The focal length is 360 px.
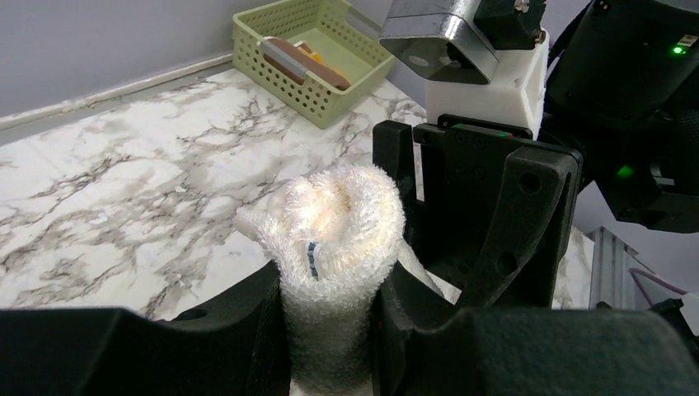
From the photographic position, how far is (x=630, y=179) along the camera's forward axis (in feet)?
0.676

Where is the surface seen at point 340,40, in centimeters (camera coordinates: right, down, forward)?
(-2.7, -34.7, 76.5)

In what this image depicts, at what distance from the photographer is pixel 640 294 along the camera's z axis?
667mm

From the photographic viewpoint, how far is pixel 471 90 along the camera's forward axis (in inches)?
6.15

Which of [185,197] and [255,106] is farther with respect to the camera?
[255,106]

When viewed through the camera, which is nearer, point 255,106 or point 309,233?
point 309,233

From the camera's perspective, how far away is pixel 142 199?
0.392 meters

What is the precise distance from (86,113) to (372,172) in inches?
17.95

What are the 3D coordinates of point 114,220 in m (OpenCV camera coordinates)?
(-0.247, 0.019, 0.367)

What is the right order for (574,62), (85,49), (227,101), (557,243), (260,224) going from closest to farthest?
(260,224), (557,243), (574,62), (85,49), (227,101)

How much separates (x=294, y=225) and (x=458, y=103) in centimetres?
10.0

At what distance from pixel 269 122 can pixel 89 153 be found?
23.5 centimetres

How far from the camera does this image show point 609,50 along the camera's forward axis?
16.0 centimetres

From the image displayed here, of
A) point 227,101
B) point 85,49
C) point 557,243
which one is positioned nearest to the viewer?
point 557,243

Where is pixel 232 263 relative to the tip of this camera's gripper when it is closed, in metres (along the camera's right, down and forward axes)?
(-0.124, 0.048, 0.242)

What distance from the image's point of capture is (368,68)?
75.9cm

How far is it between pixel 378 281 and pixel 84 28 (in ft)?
1.567

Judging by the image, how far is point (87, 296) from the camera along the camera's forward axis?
0.318 m

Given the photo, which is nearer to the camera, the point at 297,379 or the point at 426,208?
the point at 297,379

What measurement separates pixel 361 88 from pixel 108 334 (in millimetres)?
608

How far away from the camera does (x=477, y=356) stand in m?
0.032

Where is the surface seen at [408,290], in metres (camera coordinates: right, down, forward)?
(0.014, 0.022, 0.090)

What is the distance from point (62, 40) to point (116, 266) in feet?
0.840

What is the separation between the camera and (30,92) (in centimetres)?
39.4

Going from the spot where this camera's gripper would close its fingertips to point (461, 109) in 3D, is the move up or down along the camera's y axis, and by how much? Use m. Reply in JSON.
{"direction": "up", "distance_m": 0.062}

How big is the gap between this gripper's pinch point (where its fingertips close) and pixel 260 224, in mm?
37

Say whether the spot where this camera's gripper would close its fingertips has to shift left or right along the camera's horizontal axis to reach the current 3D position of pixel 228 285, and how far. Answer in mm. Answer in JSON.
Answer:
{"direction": "left", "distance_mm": 123}
